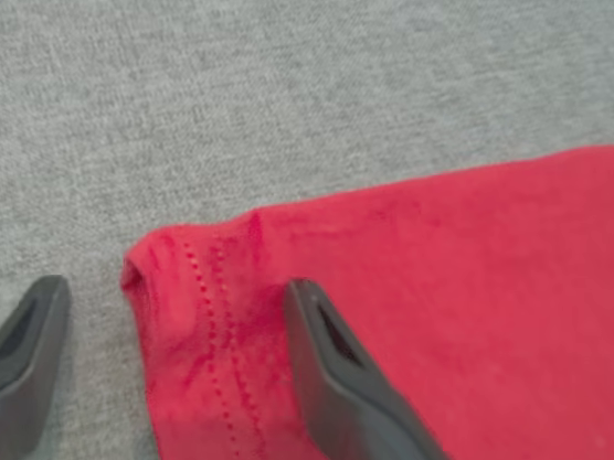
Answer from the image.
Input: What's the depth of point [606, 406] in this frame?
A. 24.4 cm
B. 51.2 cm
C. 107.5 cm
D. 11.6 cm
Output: D. 11.6 cm
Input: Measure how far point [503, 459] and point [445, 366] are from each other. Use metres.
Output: 0.018 m.
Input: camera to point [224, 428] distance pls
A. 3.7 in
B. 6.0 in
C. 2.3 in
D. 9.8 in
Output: A. 3.7 in
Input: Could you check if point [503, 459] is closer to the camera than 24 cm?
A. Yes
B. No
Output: A. Yes
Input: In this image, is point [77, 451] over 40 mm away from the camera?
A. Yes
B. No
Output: A. Yes
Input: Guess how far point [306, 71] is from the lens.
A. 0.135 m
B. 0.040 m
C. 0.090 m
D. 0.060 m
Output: A. 0.135 m
